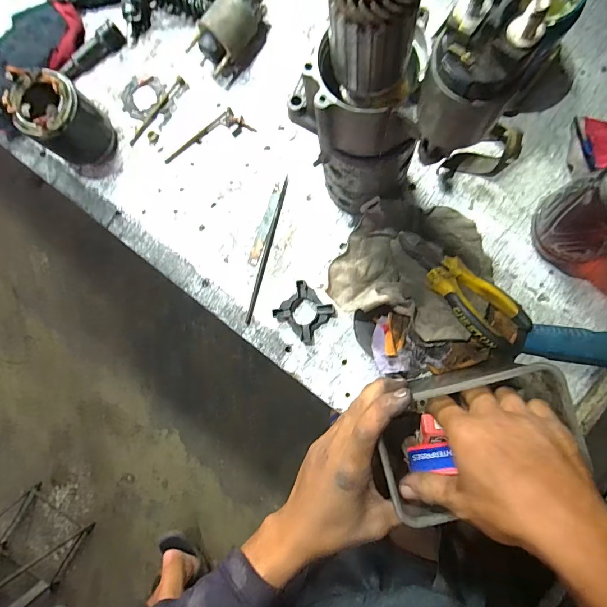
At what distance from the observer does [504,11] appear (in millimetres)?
160

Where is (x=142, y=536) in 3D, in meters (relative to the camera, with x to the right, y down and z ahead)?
(-0.593, 0.859, 1.381)

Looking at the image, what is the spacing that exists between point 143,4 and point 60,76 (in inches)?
6.08

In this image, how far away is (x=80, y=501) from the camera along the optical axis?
1.415m

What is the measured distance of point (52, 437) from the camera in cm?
147.0

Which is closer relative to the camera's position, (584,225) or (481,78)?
(481,78)

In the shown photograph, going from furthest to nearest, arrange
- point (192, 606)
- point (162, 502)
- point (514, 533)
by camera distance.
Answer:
point (162, 502)
point (192, 606)
point (514, 533)

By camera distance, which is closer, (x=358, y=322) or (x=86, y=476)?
(x=358, y=322)

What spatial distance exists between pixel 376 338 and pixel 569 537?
217 millimetres

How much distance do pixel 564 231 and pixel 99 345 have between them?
1526mm

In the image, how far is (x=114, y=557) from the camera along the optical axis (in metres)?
1.394

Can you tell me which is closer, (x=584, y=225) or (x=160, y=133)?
(x=584, y=225)

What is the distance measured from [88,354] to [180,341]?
36.7cm

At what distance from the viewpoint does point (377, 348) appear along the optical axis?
0.380 metres

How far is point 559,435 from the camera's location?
0.257 metres

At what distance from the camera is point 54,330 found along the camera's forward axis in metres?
1.489

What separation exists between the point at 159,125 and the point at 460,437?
480mm

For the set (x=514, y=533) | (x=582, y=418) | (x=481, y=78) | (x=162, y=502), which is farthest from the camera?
(x=162, y=502)

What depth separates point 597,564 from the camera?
0.194 metres

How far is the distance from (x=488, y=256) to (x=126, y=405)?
1368 millimetres

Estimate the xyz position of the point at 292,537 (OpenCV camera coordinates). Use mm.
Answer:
(-9, 200, 315)

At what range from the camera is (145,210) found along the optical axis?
47.2 cm

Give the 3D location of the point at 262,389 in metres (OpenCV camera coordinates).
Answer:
(-0.148, 0.317, 1.379)
